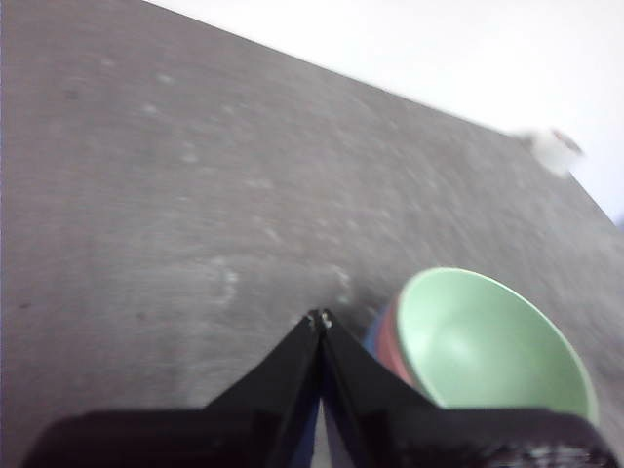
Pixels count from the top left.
What is the two-direction offset between the gripper axis and the green bowl seen at (483,341)?
14.5 cm right; 15.5 cm down
The green bowl seen at (483,341) — how far ahead of the fingertips along the approach axis?
Approximately 22.1 cm
